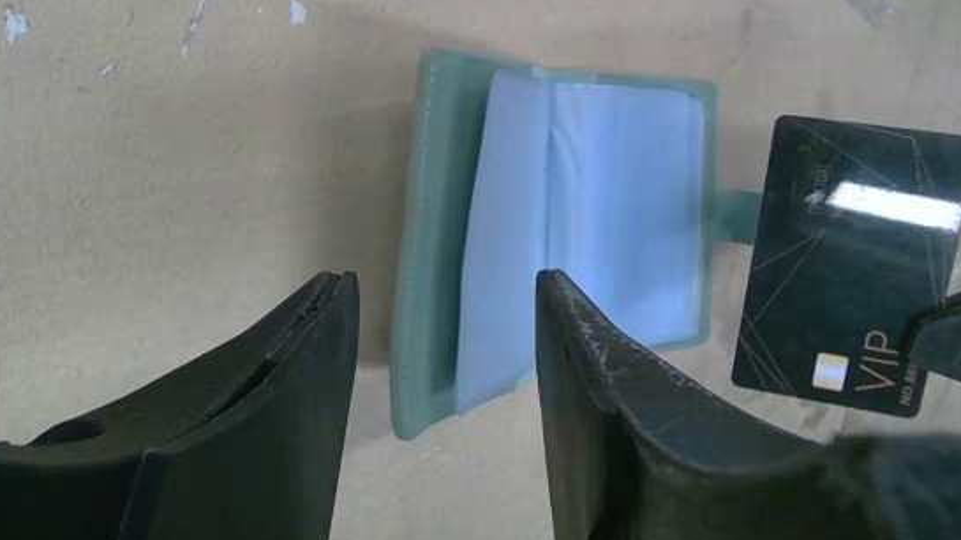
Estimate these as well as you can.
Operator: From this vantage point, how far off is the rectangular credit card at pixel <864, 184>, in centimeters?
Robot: Approximately 21.3 centimeters
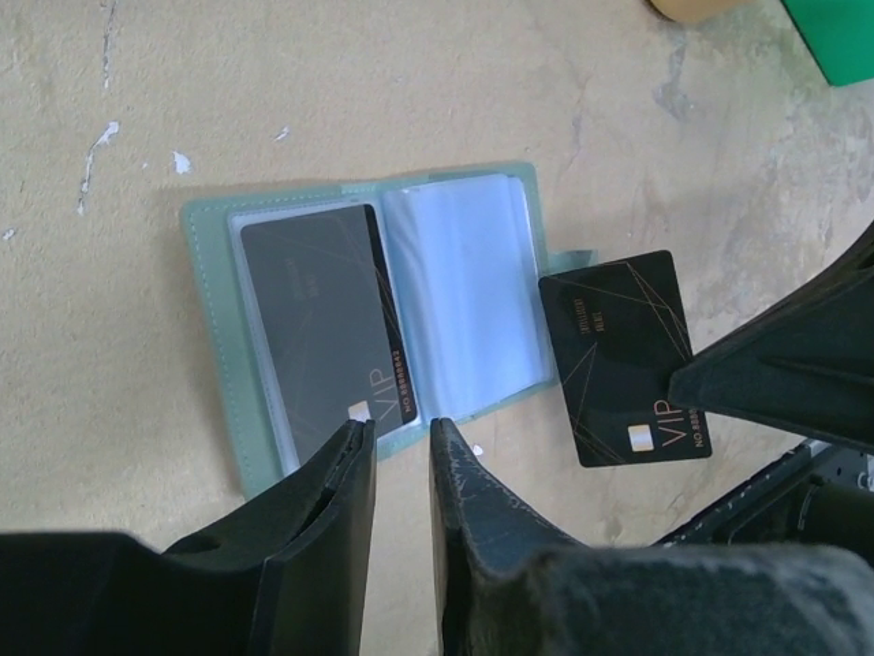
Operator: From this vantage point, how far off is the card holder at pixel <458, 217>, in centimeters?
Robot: Approximately 23.6 centimeters
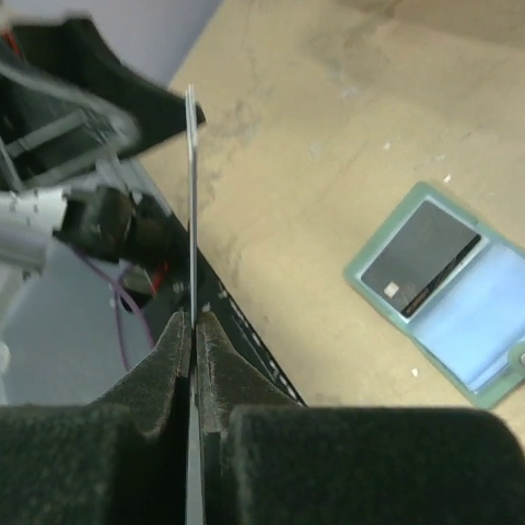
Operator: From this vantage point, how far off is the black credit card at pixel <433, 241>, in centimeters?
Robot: Approximately 38.0 centimeters
